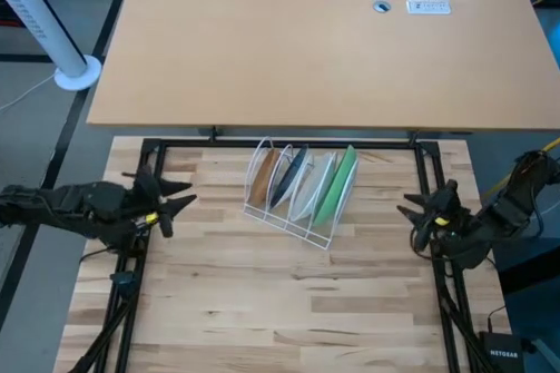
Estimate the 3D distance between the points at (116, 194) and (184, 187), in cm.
18.1
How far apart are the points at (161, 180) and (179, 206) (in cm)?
7.0
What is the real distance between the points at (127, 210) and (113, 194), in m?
0.081
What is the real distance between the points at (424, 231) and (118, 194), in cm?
62.5
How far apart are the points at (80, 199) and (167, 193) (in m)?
0.180
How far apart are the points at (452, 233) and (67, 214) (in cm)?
79.9
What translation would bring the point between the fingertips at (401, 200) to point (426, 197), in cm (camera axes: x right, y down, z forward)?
4.9, -0.8, -3.1
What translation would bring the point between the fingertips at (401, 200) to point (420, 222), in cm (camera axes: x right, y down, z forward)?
2.0, 4.6, -6.7
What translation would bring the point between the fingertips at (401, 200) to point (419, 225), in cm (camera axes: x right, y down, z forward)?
1.9, 5.4, -6.3
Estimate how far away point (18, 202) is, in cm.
75.0
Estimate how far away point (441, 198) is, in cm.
73.0
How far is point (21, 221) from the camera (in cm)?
84.2
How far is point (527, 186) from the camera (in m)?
0.719
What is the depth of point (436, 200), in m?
0.733
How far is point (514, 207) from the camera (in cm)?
67.7
